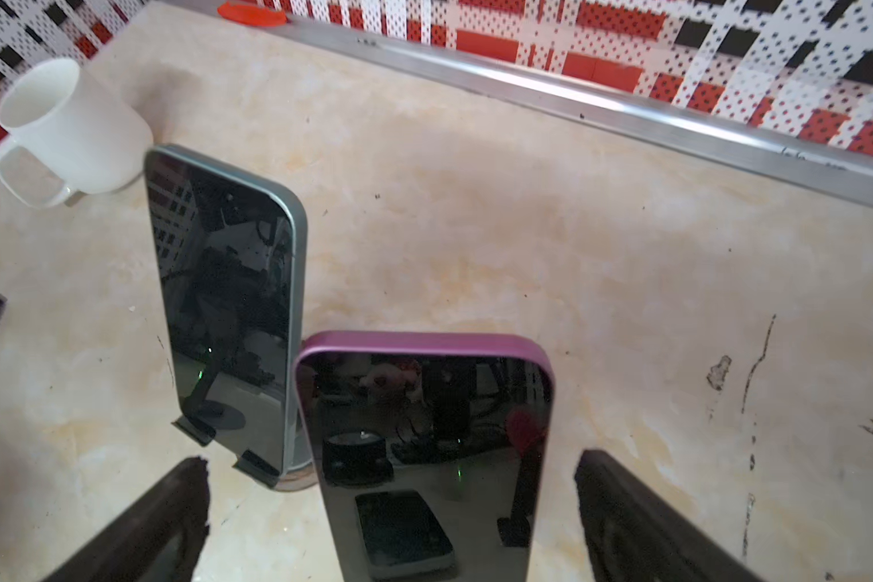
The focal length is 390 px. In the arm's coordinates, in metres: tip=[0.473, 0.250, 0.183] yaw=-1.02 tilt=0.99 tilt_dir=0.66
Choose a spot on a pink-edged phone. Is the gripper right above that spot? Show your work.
Pink-edged phone: pixel (421, 408)
Going straight down, the gripper lands at: (408, 492)
Offset right in the image ~ 0.008 m
Offset up in the image ~ 0.019 m
Image right, in the arm's axes = (cos(yaw), sin(yaw)) = (cos(-1.02), sin(-1.02)) = (0.523, -0.852)
Image up, in the arm's axes = (-sin(yaw), cos(yaw)) = (0.852, 0.523)
Move = offset right * image right + offset up * image up = 0.008 * (0.523, -0.852) + 0.019 * (0.852, 0.523) = (0.020, 0.003) m
Target = tip + move = (0.473, 0.250) + (0.020, 0.003) = (0.493, 0.253) m
Distance to move = sqrt(0.020**2 + 0.003**2) = 0.02022 m
Lined up (within 0.02 m)? 0.02022 >= 0.02, so no
